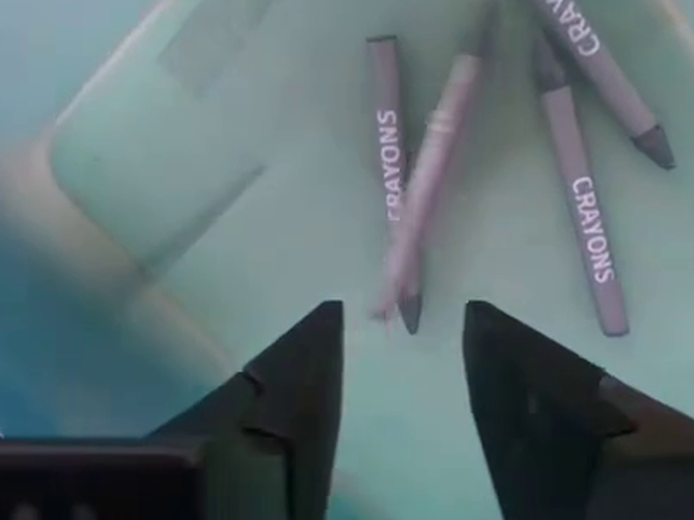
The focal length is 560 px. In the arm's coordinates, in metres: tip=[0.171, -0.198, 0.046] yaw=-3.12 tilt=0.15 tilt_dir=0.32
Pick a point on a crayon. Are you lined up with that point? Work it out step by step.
Crayon: pixel (426, 191)
Spot straight below the gripper: (426, 215)
Offset right in the picture ~ -0.001 m
Offset up in the picture ~ 0.007 m
Picture right, in the arm's axes = (cos(yaw), sin(yaw)) = (cos(-3.12), sin(-3.12)) = (-1.000, -0.022)
Picture up, in the arm's axes = (-sin(yaw), cos(yaw)) = (0.022, -1.000)
Move = offset right * picture right + offset up * picture up = -0.001 * (-1.000, -0.022) + 0.007 * (0.022, -1.000) = (0.001, -0.007) m
New position = tip + move = (0.171, -0.198) + (0.001, -0.007) = (0.172, -0.205) m
Distance to move = sqrt(0.001**2 + (-0.007)**2) = 0.007 m
Lined up (within 0.02 m)? 0.007 < 0.02, so yes
